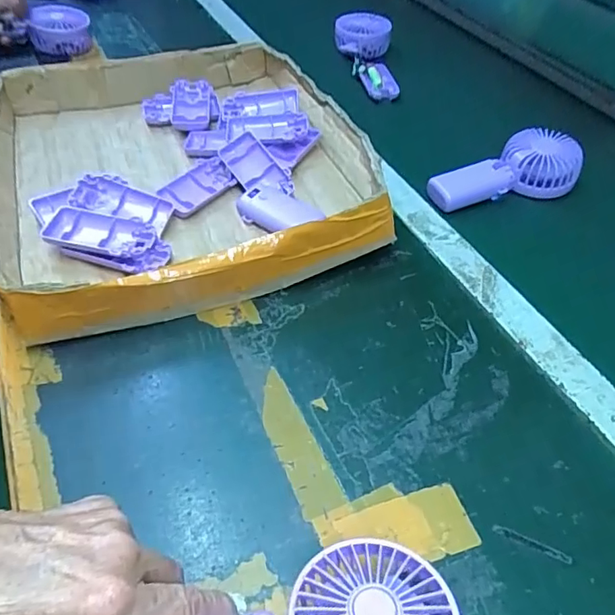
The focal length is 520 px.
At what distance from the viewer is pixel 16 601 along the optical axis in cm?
20.3

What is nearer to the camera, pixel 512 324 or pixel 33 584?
pixel 33 584

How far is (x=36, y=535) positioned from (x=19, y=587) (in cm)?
2.2

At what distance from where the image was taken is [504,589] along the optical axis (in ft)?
1.05

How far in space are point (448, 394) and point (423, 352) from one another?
0.04 metres

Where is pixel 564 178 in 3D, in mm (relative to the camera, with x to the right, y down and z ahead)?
(297, -149, 598)

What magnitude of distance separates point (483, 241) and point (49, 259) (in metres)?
0.49

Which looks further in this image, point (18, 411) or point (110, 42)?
point (110, 42)

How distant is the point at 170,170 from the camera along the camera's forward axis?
607mm

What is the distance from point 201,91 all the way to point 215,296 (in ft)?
1.20

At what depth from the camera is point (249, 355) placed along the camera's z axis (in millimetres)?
437

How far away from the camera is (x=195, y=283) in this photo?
42.9 cm

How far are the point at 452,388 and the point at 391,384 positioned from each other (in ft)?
0.17

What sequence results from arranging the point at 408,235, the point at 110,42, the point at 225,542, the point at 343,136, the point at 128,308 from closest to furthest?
the point at 225,542 → the point at 128,308 → the point at 408,235 → the point at 343,136 → the point at 110,42

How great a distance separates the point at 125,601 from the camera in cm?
21.0

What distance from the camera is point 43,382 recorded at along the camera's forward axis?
410mm

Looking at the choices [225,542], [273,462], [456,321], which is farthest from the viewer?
[456,321]

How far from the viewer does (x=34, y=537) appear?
22.2 cm

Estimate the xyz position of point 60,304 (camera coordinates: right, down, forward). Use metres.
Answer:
(-0.186, -0.002, 0.400)

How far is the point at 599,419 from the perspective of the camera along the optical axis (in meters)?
0.40

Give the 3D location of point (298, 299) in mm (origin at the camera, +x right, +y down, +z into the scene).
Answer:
(-8, -7, 480)

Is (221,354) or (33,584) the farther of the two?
(221,354)

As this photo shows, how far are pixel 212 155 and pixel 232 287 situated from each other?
21.6 cm
